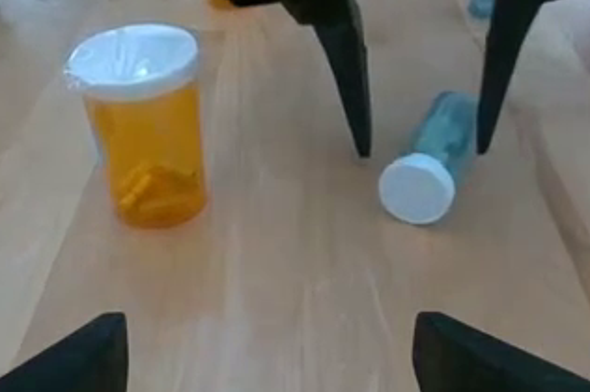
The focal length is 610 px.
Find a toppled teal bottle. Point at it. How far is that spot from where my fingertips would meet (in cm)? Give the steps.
Where the fingertips would meet: pixel (276, 343), depth ≈ 11.0 cm
Toppled teal bottle: pixel (424, 176), depth ≈ 21.7 cm
Forward = object depth − fingertip depth = 21.7 − 11.0 = 10.7 cm
Right of the fingertips ≈ 6.3 cm
Down from the fingertips ≈ -4.1 cm
Distance = √(forward² + right² + down²) = √(10.7² + 6.3² + (-4.1)²) = 13.1 cm
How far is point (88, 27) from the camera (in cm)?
38.5
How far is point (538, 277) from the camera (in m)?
0.205
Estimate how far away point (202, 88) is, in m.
0.315
